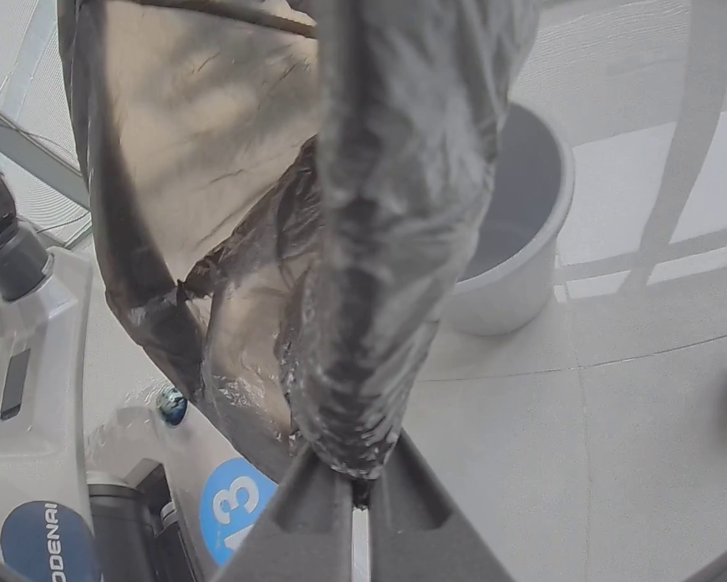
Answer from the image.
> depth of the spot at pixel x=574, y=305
Roughly 15.4 inches.
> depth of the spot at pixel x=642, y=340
Roughly 12.9 inches.
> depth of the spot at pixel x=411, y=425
Roughly 17.8 inches.
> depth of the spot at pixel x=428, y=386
Roughly 18.1 inches.
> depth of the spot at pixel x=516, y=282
Roughly 9.6 inches.
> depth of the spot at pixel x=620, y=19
Roughly 17.7 inches.
